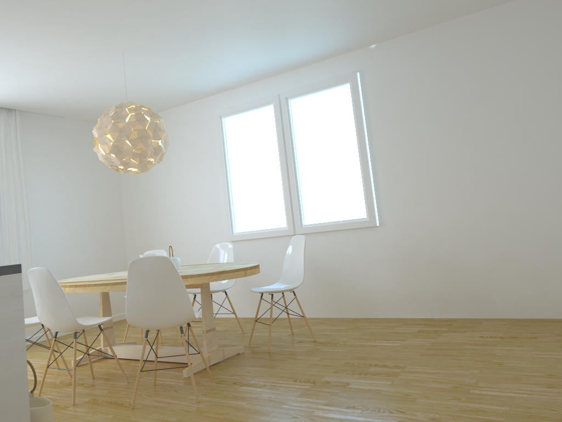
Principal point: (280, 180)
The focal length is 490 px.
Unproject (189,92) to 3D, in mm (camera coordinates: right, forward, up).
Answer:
(-1096, 5789, 1044)

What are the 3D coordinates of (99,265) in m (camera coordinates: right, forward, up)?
(-2.41, 6.43, -1.13)

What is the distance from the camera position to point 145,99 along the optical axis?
231 inches

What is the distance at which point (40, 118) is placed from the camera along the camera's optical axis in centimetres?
604

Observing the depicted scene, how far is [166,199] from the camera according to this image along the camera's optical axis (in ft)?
21.1

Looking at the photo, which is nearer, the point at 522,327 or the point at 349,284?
the point at 522,327

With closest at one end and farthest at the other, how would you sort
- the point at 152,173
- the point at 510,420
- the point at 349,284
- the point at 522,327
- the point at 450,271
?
1. the point at 510,420
2. the point at 522,327
3. the point at 450,271
4. the point at 349,284
5. the point at 152,173

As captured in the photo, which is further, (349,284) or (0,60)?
(349,284)

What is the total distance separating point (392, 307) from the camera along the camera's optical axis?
4.72m

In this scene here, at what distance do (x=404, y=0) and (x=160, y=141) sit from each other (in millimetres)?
2352

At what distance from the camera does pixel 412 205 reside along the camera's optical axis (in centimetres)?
464

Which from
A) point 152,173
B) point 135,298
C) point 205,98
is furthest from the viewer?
point 152,173

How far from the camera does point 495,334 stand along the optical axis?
370cm

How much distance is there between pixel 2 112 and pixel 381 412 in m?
5.23

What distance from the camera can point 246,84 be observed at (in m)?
5.72

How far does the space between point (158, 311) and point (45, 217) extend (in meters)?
3.61

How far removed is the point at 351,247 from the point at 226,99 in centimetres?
237

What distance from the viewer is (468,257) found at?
4355 millimetres

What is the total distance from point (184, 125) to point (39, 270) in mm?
3313

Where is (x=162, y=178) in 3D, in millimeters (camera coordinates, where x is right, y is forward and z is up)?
(-1582, 6469, 19)

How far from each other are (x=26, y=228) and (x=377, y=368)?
4.37 meters

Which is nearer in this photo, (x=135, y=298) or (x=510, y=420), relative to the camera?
(x=510, y=420)

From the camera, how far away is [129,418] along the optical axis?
278cm
